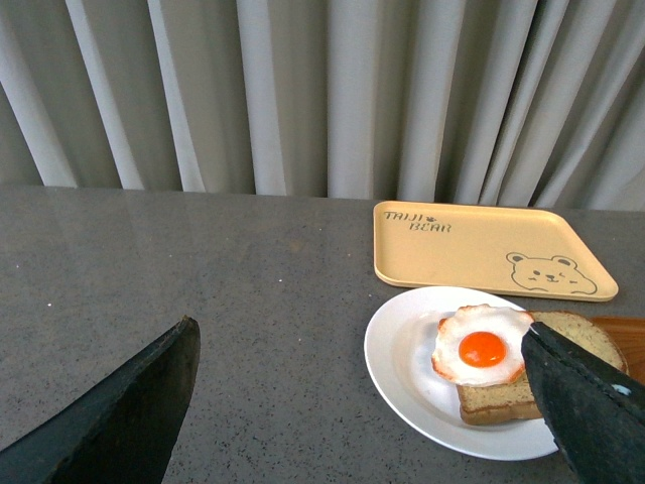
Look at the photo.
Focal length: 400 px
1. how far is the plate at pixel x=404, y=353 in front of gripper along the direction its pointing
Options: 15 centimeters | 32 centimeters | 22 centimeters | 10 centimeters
22 centimeters
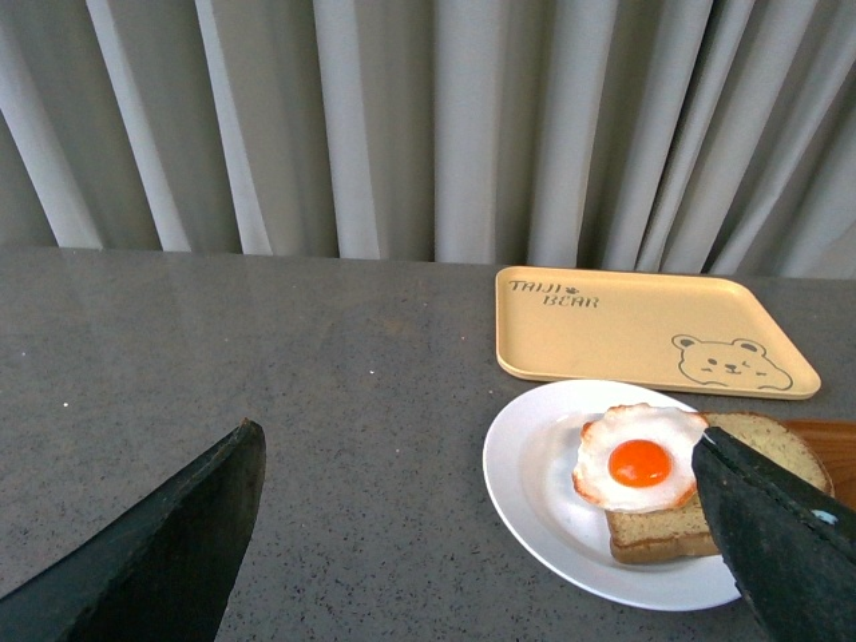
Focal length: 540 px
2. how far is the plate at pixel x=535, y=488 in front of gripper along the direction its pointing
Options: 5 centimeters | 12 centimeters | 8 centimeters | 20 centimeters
20 centimeters
